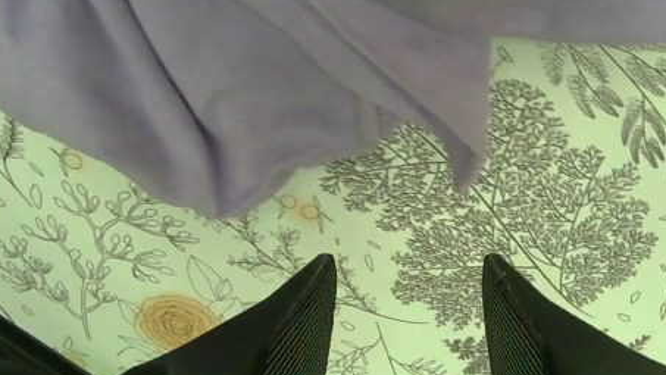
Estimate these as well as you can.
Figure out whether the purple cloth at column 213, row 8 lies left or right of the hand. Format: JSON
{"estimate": "left"}
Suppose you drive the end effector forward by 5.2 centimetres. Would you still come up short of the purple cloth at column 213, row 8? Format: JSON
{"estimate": true}
